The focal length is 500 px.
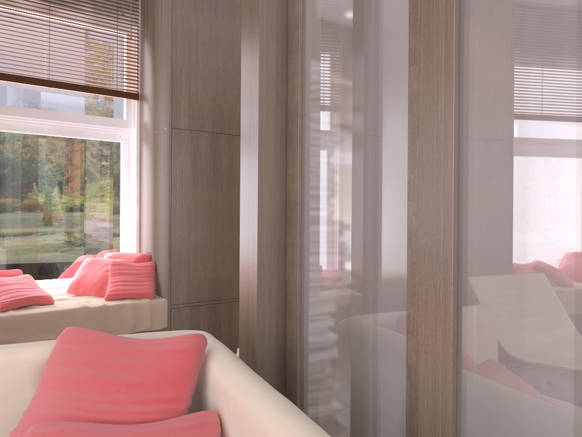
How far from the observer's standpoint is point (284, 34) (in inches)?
70.0

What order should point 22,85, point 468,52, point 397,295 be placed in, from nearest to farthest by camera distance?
point 468,52, point 397,295, point 22,85

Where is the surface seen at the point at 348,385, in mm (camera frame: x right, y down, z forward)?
(159, 465, 1405)

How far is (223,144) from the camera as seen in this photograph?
400 cm

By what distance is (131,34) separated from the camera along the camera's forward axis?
4125 mm

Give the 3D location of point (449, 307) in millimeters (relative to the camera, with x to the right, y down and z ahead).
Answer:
(299, 167, 947)

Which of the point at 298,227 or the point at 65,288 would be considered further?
the point at 65,288

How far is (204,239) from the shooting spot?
3.91 metres

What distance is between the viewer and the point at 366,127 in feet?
4.34

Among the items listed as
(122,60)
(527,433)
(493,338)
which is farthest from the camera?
(122,60)

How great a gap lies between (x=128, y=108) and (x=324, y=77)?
3.06 meters

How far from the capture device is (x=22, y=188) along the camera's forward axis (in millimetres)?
3804

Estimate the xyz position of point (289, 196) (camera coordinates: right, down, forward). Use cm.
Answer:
(-1, -8, 176)

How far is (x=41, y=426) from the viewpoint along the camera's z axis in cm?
123

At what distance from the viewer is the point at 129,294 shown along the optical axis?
3.64 meters

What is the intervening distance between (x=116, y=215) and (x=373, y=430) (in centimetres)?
343

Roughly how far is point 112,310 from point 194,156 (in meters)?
1.27

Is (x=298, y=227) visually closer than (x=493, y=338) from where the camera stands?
No

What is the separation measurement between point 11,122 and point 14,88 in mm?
246

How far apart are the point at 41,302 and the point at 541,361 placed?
3347 millimetres

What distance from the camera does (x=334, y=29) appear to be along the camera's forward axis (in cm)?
149

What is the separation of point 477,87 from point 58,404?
1290 millimetres

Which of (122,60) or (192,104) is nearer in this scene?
(192,104)
